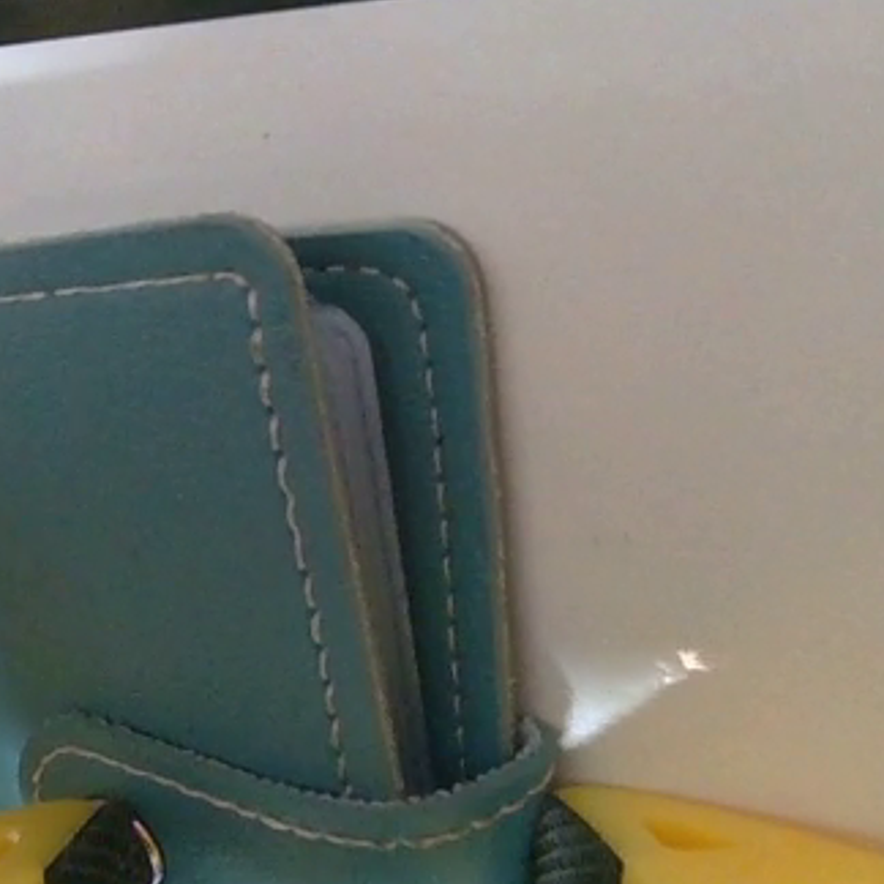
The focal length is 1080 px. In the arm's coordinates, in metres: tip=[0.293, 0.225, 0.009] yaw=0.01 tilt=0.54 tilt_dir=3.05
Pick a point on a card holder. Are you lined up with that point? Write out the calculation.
Card holder: pixel (9, 487)
Where the gripper would land: (328, 837)
Offset right in the picture ≈ -0.026 m
Offset up in the picture ≈ 0.030 m
Picture right, in the arm's axes = (cos(yaw), sin(yaw)) = (cos(0.01), sin(0.01)) = (1.000, 0.010)
Picture up, in the arm's axes = (-sin(yaw), cos(yaw)) = (-0.010, 1.000)
Move = offset right × picture right + offset up × picture up = -0.026 × (1.000, 0.010) + 0.030 × (-0.010, 1.000) = (-0.026, 0.030) m
Goal = tip + move = (0.293, 0.225) + (-0.026, 0.030) = (0.267, 0.255) m
Distance to move = √((-0.026)² + 0.030²) = 0.040 m
Lined up (within 0.02 m)? 0.040 ≥ 0.02, so no
